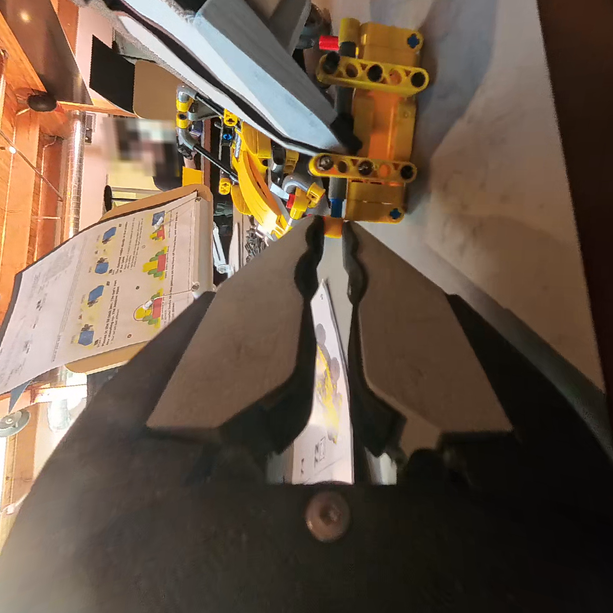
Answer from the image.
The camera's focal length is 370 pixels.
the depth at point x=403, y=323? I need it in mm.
It's about 86 mm away.

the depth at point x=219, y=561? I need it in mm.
It's about 52 mm away.

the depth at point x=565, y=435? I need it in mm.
It's about 64 mm away.

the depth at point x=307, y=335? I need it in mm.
It's about 86 mm away.

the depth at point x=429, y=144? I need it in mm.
It's about 125 mm away.

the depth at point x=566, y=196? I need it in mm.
It's about 78 mm away.

